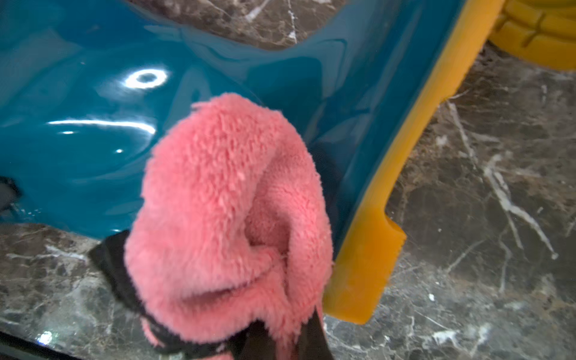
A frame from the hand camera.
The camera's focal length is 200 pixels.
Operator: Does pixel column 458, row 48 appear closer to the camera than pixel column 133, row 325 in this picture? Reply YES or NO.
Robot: YES
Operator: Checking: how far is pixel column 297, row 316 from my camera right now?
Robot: 6.9 centimetres
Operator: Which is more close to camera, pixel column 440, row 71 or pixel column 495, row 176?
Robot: pixel column 440, row 71
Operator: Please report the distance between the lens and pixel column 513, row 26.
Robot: 12.7 centimetres
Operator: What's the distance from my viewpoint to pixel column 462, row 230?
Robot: 15.4 centimetres
